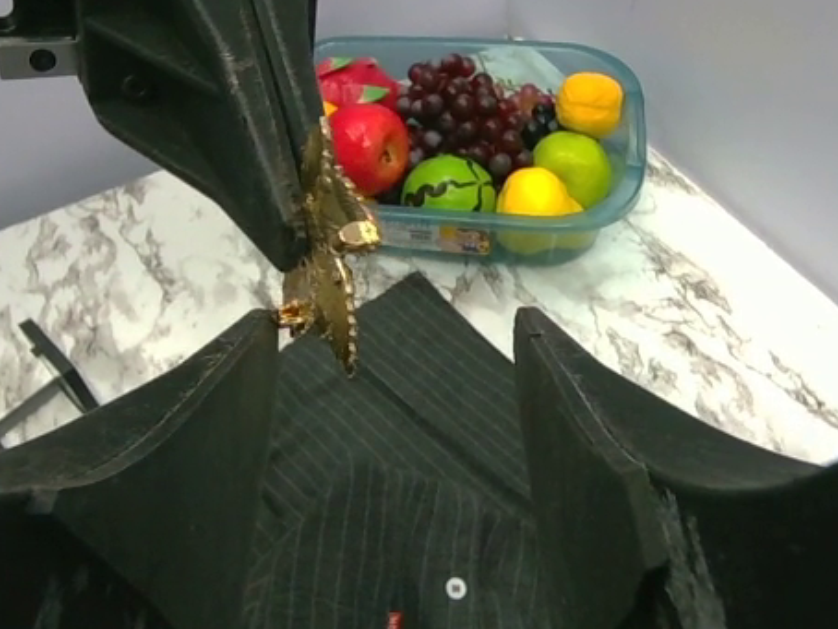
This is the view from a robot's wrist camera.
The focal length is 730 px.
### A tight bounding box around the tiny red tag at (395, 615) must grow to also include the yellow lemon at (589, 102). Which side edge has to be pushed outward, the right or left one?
Right

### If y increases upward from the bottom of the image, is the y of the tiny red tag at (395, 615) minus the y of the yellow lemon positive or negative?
Negative

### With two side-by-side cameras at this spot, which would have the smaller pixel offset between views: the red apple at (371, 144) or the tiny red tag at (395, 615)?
The red apple

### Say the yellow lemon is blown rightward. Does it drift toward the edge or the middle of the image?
The edge

